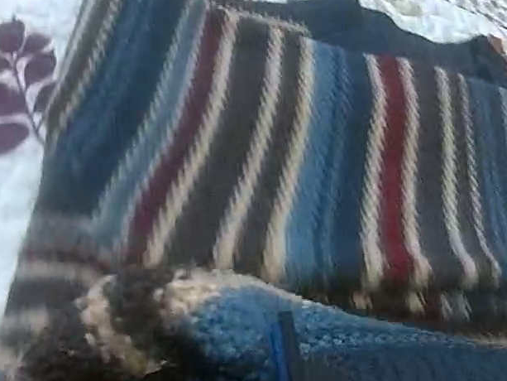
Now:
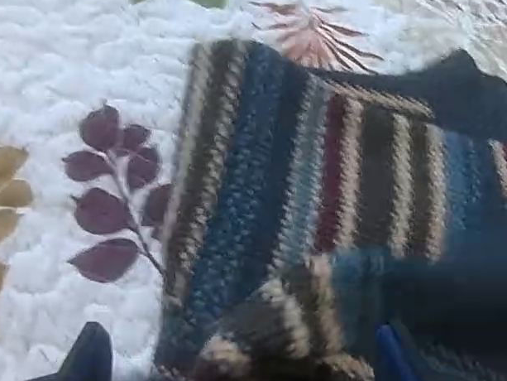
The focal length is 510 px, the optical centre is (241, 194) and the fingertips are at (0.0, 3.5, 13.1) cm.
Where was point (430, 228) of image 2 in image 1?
[297, 114]
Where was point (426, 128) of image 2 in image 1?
[300, 40]
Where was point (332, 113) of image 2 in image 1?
[211, 22]
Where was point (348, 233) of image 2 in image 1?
[216, 109]
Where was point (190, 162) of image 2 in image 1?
[76, 51]
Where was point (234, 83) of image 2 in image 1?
out of view
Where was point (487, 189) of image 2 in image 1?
[357, 88]
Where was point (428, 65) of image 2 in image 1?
out of view
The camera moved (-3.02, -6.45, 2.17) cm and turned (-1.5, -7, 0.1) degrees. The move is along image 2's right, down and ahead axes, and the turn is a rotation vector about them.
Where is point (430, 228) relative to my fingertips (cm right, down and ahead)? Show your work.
In image 1: (297, 114)
Lens distortion: small
With the camera's turn undone = (297, 114) rotated by (1.5, 7, -0.1) degrees = (361, 98)
Shift in y = 98 − 228 = -130 px
Pixels from centre = 98 − 194 = -96 px
Depth = (focal length × move down − pixels from centre × move ahead) ÷ shift = (510 × (-6.45) − (-96) × 2.17) ÷ (-130) = (-3289.5 − (-208.32)) ÷ (-130) = -3081.18 ÷ (-130) = 23.7 cm
Right of the camera ≈ 9.3 cm
Down from the camera ≈ 1.7 cm
From the fingertips = (right, down, depth) − fingertips = (9.3, 1.7, 23.7) − (0.0, 3.5, 13.1) = (9.3, -1.8, 10.6) cm
Would the fingertips close on that exact spot? no
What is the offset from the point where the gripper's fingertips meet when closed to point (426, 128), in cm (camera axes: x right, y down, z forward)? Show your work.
In image 1: (300, 40)
Lens distortion: large, but it has little effect on this depth
With the camera's turn undone = (300, 40) rotated by (1.5, 7, -0.1) degrees = (365, 22)
Shift in y = 22 − 128 = -106 px
Pixels from centre = 22 − 194 = -172 px
Depth = (focal length × move down − pixels from centre × move ahead) ÷ shift = (510 × (-6.45) − (-172) × 2.17) ÷ (-106) = (-3289.5 − (-373.24)) ÷ (-106) = -2916.26 ÷ (-106) = 27.5 cm
Right of the camera ≈ 10.5 cm
Down from the camera ≈ -3.7 cm
From the fingertips = (right, down, depth) − fingertips = (10.5, -3.7, 27.5) − (0.0, 3.5, 13.1) = (10.5, -7.2, 14.4) cm
Would the fingertips close on that exact spot? no
